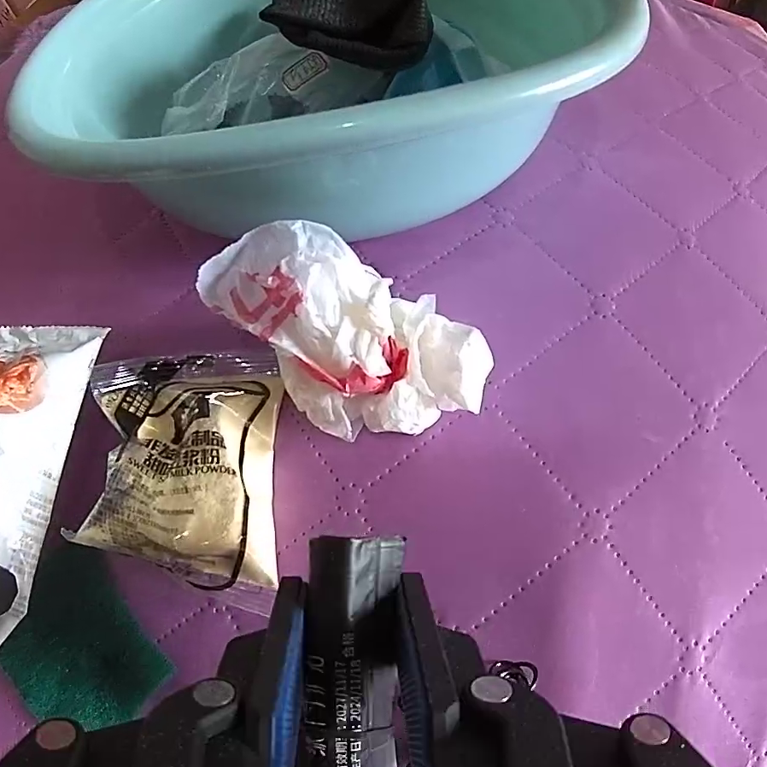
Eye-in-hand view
### Can I get the width of the white plastic bag seen at (x=371, y=359)?
A. 0.048m
B. 0.084m
A

### What's the range from the camera to the white plastic bag seen at (x=371, y=359)?
A. 0.150m
B. 0.289m
C. 0.556m
D. 0.078m
A

